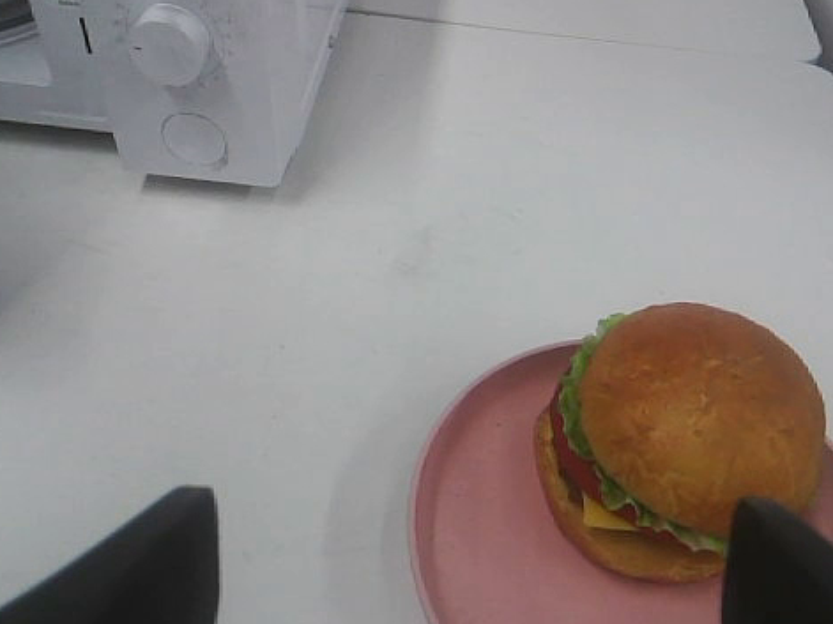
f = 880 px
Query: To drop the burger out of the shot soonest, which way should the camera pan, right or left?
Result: Left.
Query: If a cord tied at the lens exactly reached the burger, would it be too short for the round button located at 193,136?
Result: Yes.
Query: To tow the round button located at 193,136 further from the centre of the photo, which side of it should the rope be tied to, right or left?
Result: Left.
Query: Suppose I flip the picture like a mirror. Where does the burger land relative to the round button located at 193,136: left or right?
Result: Left.
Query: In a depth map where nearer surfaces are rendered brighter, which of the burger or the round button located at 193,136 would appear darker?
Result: The round button.
